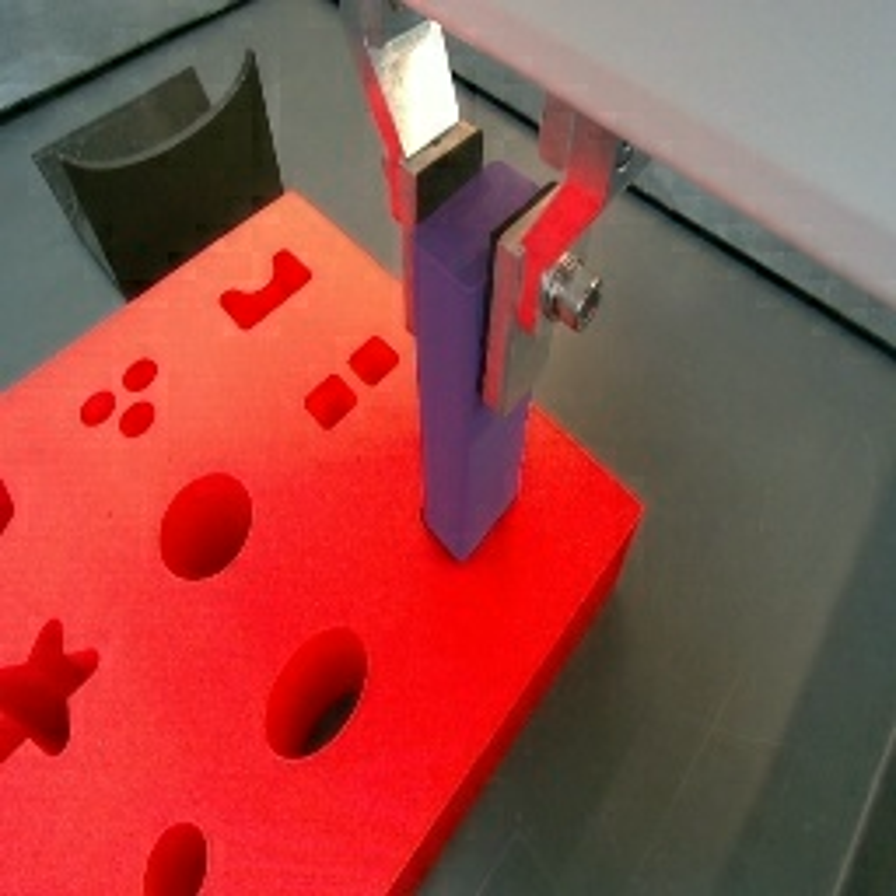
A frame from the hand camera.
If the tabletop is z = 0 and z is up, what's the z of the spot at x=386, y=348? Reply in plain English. Its height is 5 cm.
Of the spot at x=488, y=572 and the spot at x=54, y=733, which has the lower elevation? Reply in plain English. It's the spot at x=54, y=733.
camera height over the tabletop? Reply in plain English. It's 23 cm up.
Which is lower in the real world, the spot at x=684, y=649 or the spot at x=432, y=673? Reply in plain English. The spot at x=684, y=649 is lower.
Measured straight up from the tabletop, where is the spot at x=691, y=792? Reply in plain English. Its height is 0 cm.
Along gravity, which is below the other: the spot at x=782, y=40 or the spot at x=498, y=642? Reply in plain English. It's the spot at x=498, y=642.
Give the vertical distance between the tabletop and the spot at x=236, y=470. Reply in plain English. It's 5 cm up.
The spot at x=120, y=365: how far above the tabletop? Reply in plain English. It's 5 cm up.
